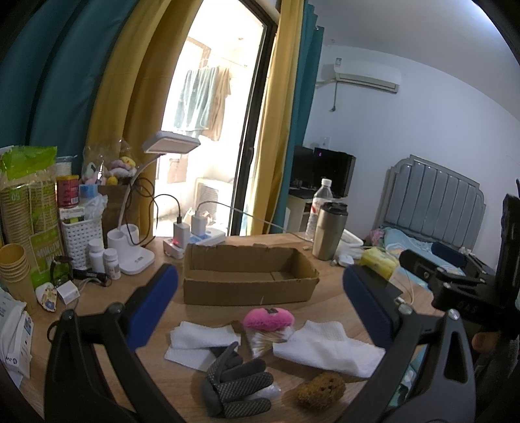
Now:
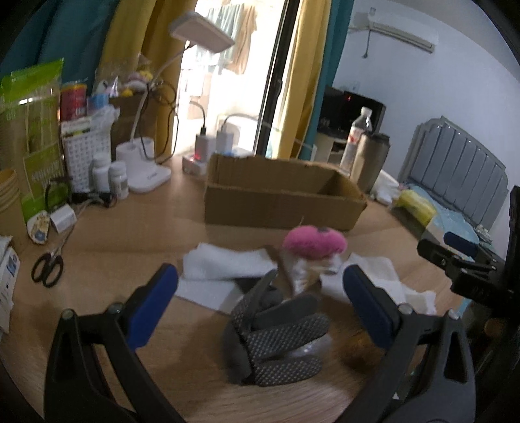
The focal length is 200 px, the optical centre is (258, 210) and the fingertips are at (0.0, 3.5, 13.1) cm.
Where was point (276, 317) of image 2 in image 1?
[235, 374]
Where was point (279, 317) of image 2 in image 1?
[237, 374]
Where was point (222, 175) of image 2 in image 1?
[196, 263]
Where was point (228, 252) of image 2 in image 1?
[203, 329]
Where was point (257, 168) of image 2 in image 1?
[225, 255]
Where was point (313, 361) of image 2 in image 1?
[263, 402]
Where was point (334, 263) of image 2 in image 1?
[285, 333]
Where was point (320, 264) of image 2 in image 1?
[273, 335]
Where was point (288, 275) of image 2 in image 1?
[249, 344]
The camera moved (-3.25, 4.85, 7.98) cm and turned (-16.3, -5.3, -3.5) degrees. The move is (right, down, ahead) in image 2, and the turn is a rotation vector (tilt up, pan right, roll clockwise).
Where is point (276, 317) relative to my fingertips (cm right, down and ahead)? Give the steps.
Same point in image 1: (235, 374)
Lens distortion: too large to triangulate
Estimated depth ≈ 13.6 cm
Right of the camera ≈ 1.3 cm
Down from the camera ≈ 8.1 cm
From the fingertips = (right, down, depth) - fingertips = (1.3, 8.1, 13.6) - (0.0, 3.5, 13.1) = (1.3, 4.6, 0.5) cm
Between the fingers? no
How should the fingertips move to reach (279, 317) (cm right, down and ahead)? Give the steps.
Same point in image 1: (237, 374)
Lens distortion: too large to triangulate
Estimated depth ≈ 13.6 cm
Right of the camera ≈ 1.6 cm
Down from the camera ≈ 8.1 cm
From the fingertips = (right, down, depth) - fingertips = (1.6, 8.1, 13.6) - (0.0, 3.5, 13.1) = (1.6, 4.6, 0.5) cm
Between the fingers? no
